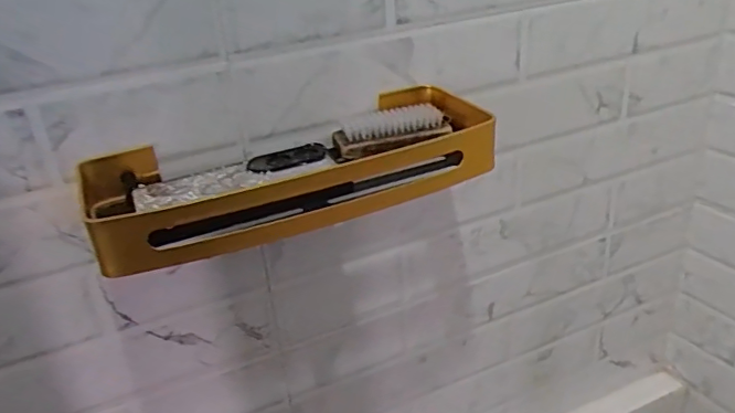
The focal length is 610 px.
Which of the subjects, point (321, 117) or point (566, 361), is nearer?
point (321, 117)

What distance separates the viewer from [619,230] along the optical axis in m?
0.81

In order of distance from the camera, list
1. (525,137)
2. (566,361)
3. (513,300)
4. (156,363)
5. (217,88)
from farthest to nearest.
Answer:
(566,361)
(513,300)
(525,137)
(156,363)
(217,88)

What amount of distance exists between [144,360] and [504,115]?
440 mm

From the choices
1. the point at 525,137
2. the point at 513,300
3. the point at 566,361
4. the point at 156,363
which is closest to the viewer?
the point at 156,363

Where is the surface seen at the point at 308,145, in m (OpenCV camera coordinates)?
(-0.053, -0.055, 0.547)

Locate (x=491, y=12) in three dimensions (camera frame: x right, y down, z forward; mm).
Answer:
(121, -189, 599)

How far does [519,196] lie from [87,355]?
0.48 m

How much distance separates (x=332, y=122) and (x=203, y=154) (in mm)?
122

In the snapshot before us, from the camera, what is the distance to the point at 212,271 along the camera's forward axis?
57.1 centimetres

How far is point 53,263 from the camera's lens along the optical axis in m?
0.51

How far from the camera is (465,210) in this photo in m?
0.68

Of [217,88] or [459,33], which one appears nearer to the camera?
[217,88]

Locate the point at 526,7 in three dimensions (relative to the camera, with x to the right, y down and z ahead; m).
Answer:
(0.159, -0.199, 0.614)

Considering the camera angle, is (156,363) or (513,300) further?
(513,300)

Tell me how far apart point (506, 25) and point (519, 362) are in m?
0.45

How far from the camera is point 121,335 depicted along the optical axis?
1.847 feet

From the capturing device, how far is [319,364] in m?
0.67

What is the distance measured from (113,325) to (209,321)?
8.6 centimetres

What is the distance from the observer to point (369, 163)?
1.531ft

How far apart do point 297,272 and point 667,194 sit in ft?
1.69

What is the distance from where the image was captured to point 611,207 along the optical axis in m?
0.79

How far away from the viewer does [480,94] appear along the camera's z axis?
0.63 metres
